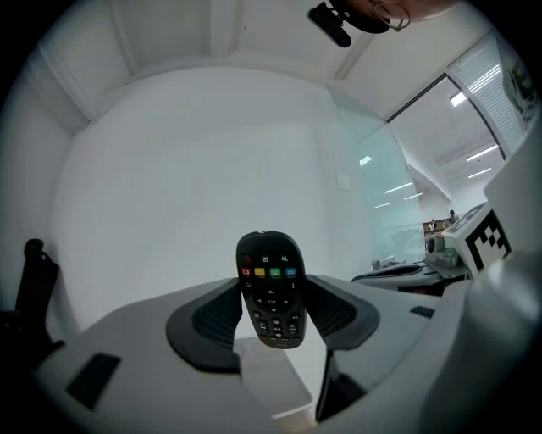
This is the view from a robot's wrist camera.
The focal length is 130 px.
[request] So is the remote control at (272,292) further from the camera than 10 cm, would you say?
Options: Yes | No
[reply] No
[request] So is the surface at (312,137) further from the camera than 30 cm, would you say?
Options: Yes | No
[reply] Yes
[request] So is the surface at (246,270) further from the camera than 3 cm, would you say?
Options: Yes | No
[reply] Yes
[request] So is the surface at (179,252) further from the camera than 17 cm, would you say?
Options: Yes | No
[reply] Yes
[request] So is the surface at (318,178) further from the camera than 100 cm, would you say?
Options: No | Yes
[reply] No
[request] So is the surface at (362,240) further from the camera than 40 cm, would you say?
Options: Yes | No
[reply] Yes
